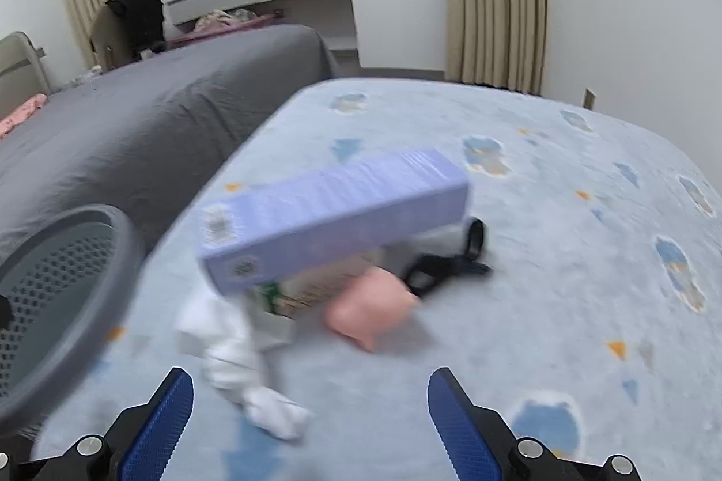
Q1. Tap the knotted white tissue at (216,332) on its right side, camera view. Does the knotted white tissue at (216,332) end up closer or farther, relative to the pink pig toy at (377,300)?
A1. farther

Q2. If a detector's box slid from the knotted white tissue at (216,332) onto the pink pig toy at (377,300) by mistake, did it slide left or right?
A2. right

